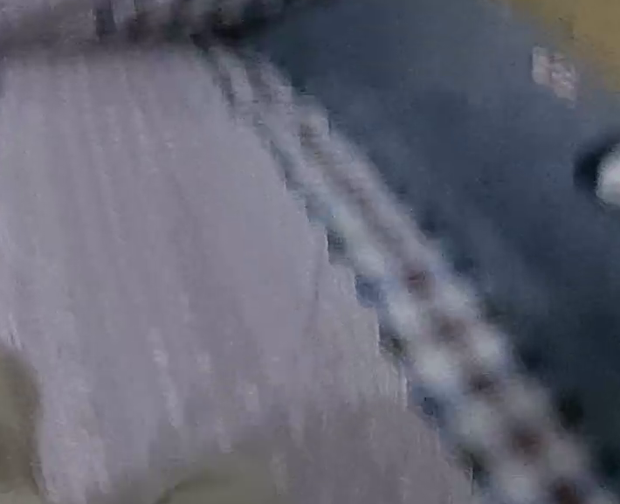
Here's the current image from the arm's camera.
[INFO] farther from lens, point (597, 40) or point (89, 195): point (597, 40)
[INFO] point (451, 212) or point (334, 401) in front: point (334, 401)
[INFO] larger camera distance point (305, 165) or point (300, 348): point (305, 165)
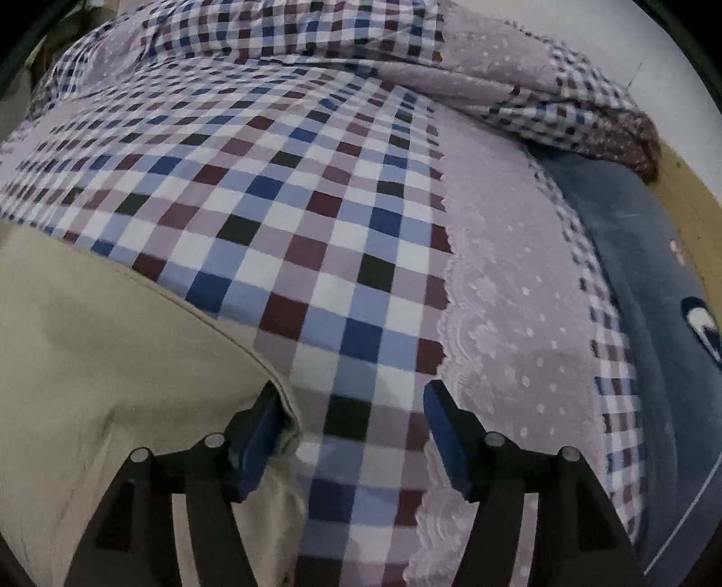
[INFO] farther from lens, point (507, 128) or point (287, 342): point (507, 128)
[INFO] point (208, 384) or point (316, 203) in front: point (208, 384)
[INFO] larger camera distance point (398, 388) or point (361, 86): point (361, 86)
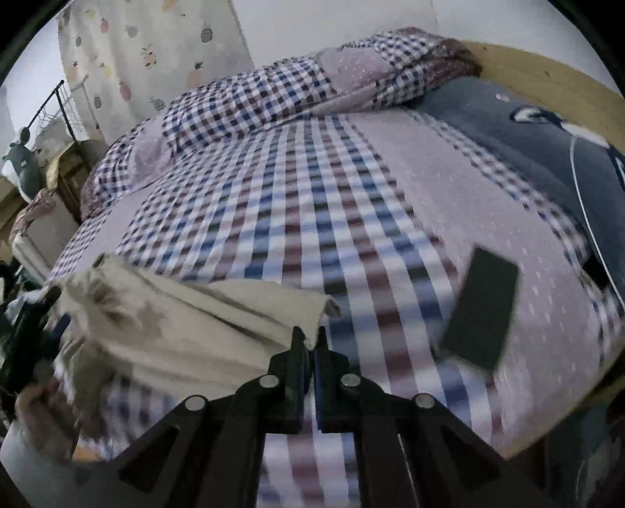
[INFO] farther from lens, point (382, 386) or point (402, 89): point (402, 89)
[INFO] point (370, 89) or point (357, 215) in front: point (357, 215)
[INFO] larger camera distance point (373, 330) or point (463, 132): point (463, 132)
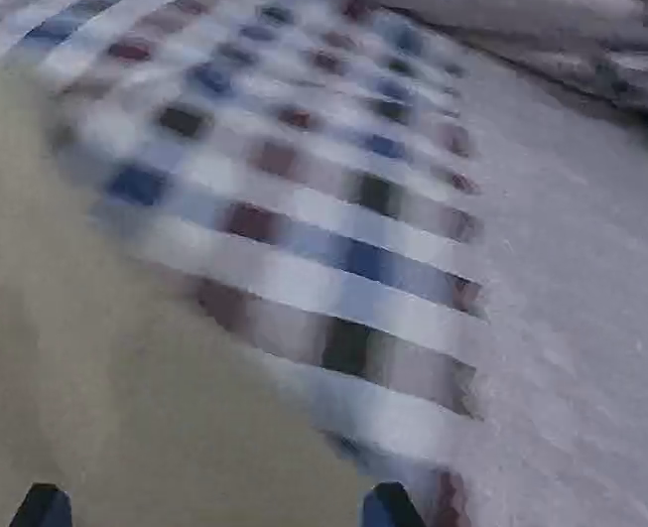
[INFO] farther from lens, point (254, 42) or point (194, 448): point (254, 42)
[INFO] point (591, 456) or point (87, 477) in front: point (87, 477)
